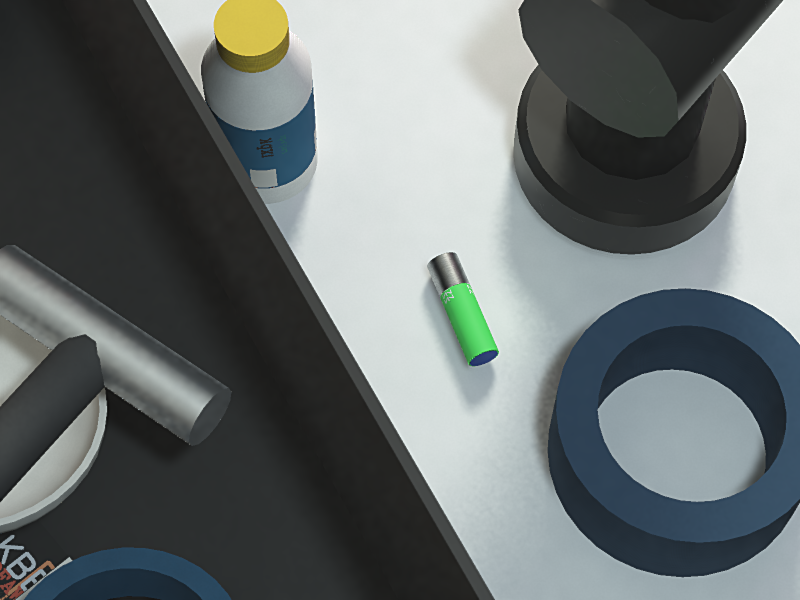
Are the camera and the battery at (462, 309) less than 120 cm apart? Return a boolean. true
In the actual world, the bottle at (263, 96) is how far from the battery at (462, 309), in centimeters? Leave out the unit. 12.7
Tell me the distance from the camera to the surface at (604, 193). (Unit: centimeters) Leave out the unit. 85.3
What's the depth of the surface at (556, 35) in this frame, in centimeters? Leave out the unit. 76.8
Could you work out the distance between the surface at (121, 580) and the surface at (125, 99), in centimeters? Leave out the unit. 22.1
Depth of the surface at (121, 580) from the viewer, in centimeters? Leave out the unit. 79.0
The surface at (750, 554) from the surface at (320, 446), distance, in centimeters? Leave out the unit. 18.2
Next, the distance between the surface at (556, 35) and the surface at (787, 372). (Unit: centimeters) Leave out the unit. 16.8
